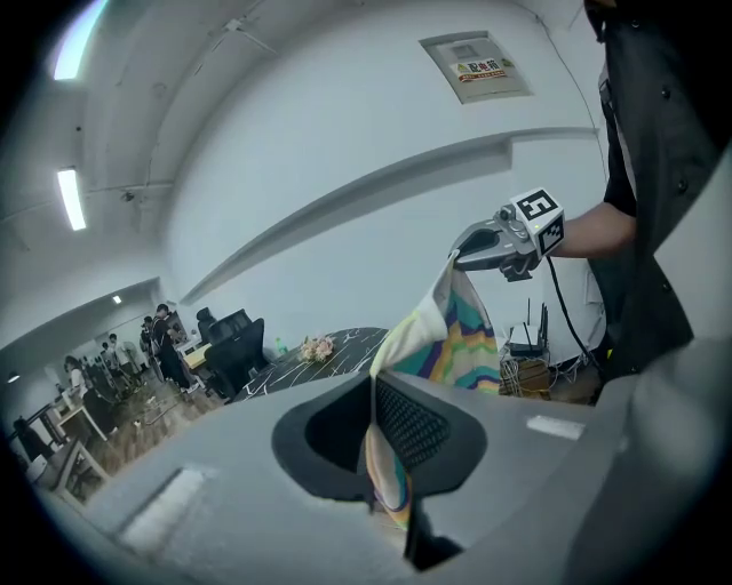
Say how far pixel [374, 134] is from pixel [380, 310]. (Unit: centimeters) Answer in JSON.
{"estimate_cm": 105.0}
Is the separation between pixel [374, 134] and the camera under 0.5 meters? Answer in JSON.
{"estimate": false}
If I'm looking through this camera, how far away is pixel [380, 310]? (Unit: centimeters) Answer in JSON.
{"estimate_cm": 115.5}
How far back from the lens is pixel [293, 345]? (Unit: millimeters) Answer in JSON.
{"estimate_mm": 1576}
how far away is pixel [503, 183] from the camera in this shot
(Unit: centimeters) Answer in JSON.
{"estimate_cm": 70.2}
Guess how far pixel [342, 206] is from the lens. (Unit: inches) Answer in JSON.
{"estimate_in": 40.7}
